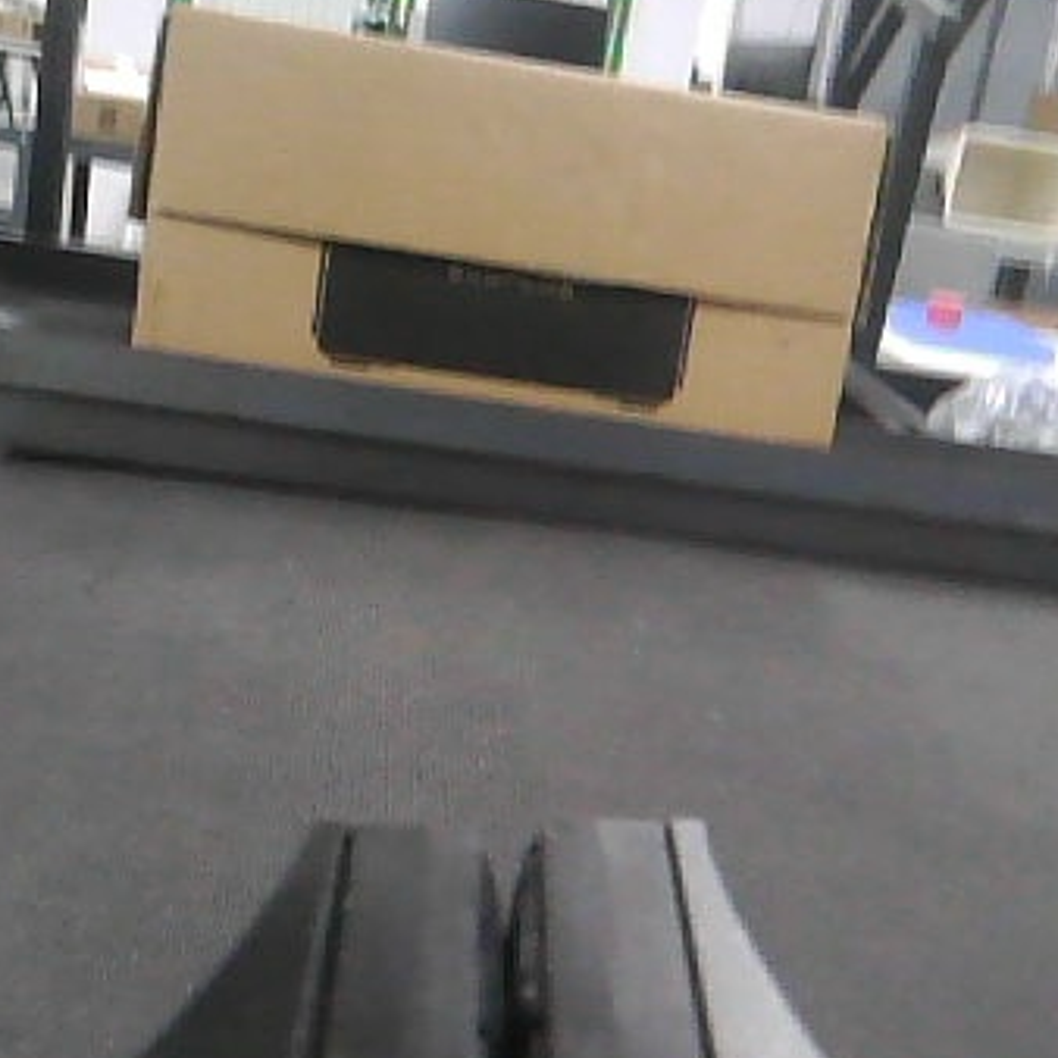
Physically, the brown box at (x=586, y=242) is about 46 centimeters in length.
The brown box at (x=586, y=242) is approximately 21 centimeters in width.
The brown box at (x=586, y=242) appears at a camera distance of 100 centimeters.
